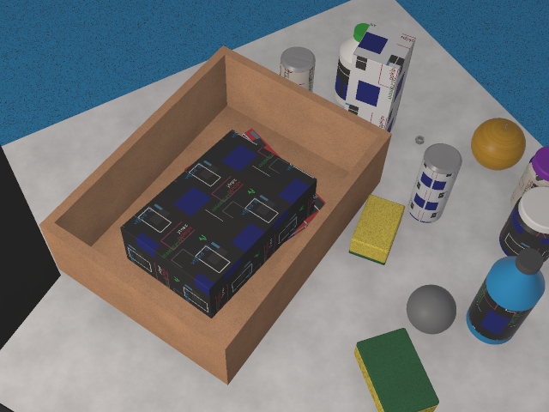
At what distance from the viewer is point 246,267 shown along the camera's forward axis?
98.4 centimetres

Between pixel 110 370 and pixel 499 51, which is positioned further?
pixel 499 51

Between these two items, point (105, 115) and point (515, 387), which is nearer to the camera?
point (515, 387)

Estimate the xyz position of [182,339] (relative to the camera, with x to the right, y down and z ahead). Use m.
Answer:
(-0.118, 0.171, 0.947)

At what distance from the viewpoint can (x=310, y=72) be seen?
3.674 ft

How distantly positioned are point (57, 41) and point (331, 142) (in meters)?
1.722

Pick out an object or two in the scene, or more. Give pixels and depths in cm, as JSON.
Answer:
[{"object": "sponge", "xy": [395, 373], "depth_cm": 95.2}]

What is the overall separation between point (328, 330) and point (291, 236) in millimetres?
155

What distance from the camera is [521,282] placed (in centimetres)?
89.8

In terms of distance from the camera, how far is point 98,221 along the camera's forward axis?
1.061 metres

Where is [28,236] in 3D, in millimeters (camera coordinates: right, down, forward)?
(-263, 33, 794)

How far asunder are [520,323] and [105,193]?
1.926ft

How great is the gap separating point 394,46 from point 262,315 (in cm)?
42.3

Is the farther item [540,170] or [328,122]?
[328,122]

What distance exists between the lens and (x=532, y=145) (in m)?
1.206

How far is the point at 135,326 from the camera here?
1.016 metres

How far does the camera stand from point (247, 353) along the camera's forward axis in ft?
3.206

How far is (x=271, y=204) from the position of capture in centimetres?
100.3
